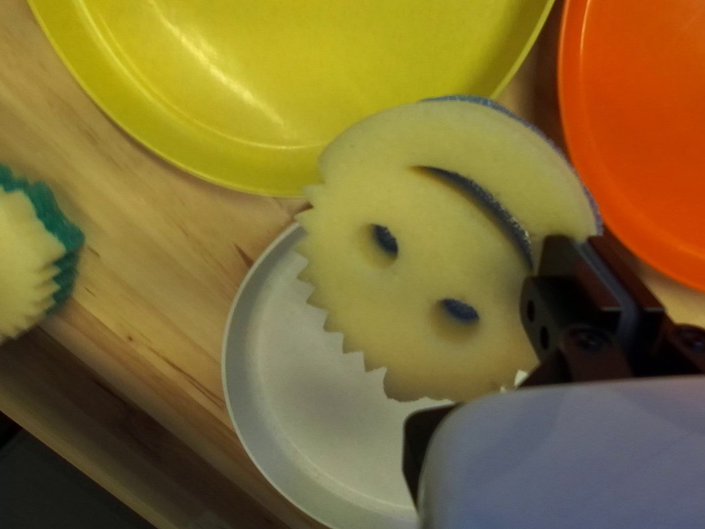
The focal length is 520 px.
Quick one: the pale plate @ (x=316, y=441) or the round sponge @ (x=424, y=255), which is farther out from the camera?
pale plate
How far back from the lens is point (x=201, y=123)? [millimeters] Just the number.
278
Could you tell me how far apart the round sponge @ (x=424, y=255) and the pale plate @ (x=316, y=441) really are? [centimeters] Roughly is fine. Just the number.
23
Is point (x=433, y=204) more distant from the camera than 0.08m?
yes
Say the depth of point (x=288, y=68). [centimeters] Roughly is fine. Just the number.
26
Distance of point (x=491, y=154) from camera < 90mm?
no
